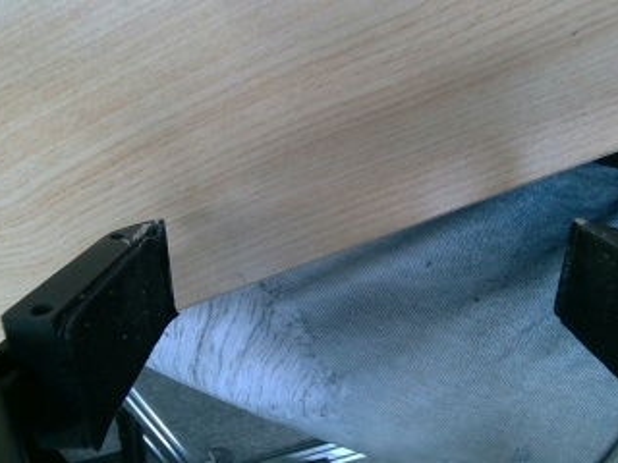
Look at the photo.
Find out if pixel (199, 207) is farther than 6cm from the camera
Yep.
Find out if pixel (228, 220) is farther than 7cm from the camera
Yep.
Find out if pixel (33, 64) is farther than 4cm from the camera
Yep.
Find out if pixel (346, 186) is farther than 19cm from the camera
Nope.
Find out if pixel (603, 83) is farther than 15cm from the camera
Nope.
